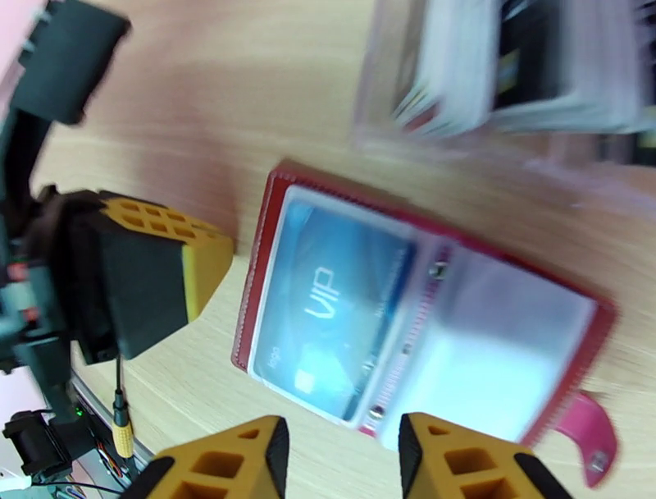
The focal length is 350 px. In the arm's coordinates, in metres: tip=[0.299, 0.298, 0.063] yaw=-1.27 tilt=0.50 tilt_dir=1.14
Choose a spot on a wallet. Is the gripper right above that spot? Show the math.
Wallet: pixel (379, 313)
Spot straight below the gripper: (390, 363)
Gap right in the image ≈ -0.005 m
Gap up in the image ≈ 0.021 m
Image right, in the arm's axes = (cos(yaw), sin(yaw)) = (cos(-1.27), sin(-1.27)) = (0.296, -0.955)
Image up, in the arm's axes = (-sin(yaw), cos(yaw)) = (0.955, 0.296)
Move = gap right · image right + gap up · image up = -0.005 · (0.296, -0.955) + 0.021 · (0.955, 0.296) = (0.019, 0.011) m
Target = tip + move = (0.299, 0.298) + (0.019, 0.011) = (0.318, 0.309) m
Length of the move = √(0.019² + 0.011²) = 0.022 m
Lined up (within 0.02 m)? 0.022 ≥ 0.02, so no
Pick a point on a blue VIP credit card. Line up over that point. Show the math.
Blue VIP credit card: pixel (338, 274)
Spot straight below the gripper: (390, 363)
Gap right in the image ≈ -0.021 m
Gap up in the image ≈ 0.035 m
Image right, in the arm's axes = (cos(yaw), sin(yaw)) = (cos(-1.27), sin(-1.27)) = (0.296, -0.955)
Image up, in the arm's axes = (-sin(yaw), cos(yaw)) = (0.955, 0.296)
Move = gap right · image right + gap up · image up = -0.021 · (0.296, -0.955) + 0.035 · (0.955, 0.296) = (0.027, 0.030) m
Target = tip + move = (0.299, 0.298) + (0.027, 0.030) = (0.326, 0.328) m
Length of the move = √(0.027² + 0.030²) = 0.040 m
Lined up already (within 0.02 m)? 0.040 ≥ 0.02, so no
